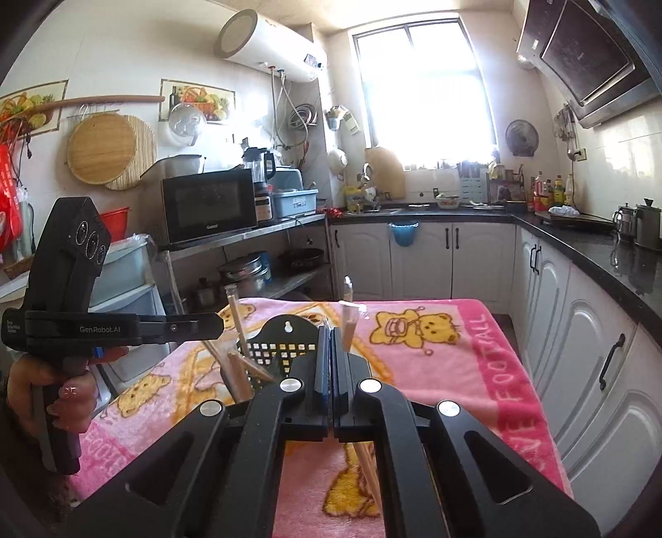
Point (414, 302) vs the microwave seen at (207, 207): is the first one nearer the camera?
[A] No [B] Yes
B

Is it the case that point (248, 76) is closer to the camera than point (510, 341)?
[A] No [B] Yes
A

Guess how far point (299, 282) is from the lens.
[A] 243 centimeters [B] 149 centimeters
B

